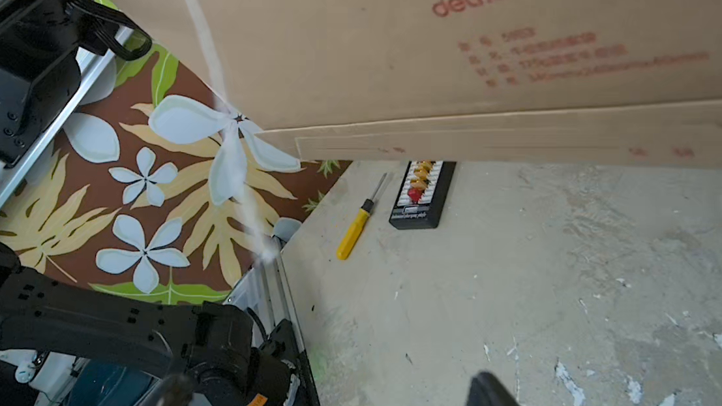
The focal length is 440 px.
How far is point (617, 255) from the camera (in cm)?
34.6
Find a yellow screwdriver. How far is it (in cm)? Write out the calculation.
Position in the image: (368, 207)
Edges: (339, 259), (385, 172)
Apparent size = √((385 - 339)² + (259 - 172)²) = 98 px
Actual size ≈ 13.7 cm
Distance = focal length × actual size / apparent size = 440 × 13.7 / 98 = 61.5 cm
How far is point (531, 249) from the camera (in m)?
0.41
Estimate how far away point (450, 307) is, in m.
0.44
